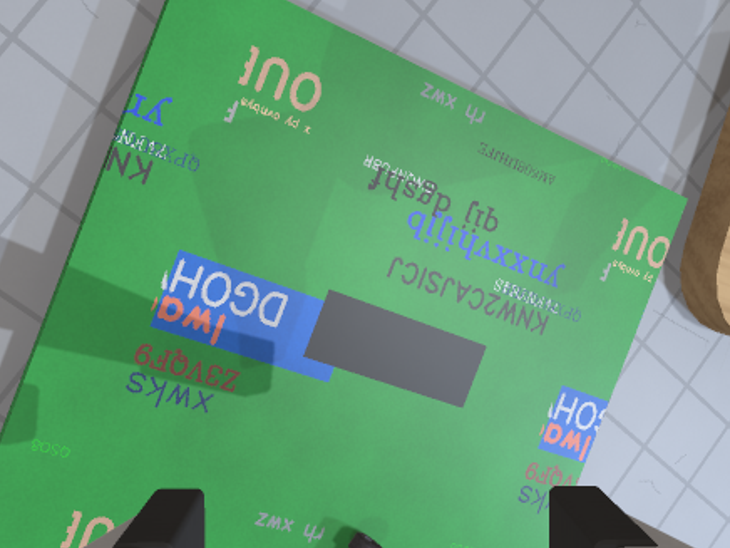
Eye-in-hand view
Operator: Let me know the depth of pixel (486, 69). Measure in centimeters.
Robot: 22.7cm.
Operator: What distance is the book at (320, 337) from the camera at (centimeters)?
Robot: 21.2cm.
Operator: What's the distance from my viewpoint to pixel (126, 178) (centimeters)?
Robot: 18.7cm.
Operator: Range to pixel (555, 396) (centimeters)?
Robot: 24.3cm.
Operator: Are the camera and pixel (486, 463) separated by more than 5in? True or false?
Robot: True.
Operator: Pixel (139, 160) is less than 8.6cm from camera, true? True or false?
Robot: False.
